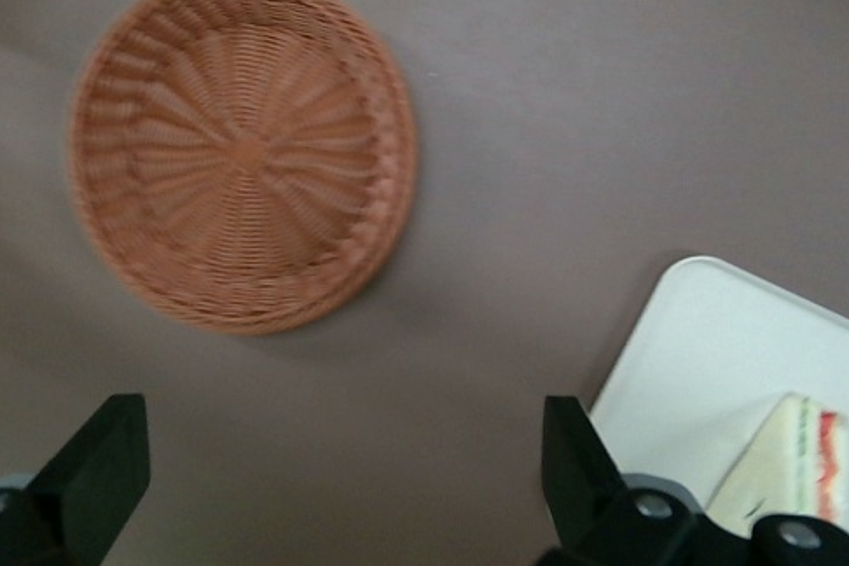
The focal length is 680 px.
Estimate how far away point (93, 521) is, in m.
0.12
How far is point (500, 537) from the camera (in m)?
0.59
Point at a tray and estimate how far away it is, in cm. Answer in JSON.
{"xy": [713, 346], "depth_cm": 56.0}
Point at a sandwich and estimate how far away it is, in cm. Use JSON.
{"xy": [800, 458], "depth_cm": 54.7}
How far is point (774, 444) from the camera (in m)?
0.56
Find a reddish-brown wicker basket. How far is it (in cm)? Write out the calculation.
Location: (241, 147)
Edge pixels: (116, 25), (370, 278)
Span in the image = sqrt((370 - 116)^2 + (278 - 25)^2) = 359 px
Physical span: about 29.2 cm
Distance = focal length * physical span / span in the image = 680 * 29.2 / 359 = 55.3 cm
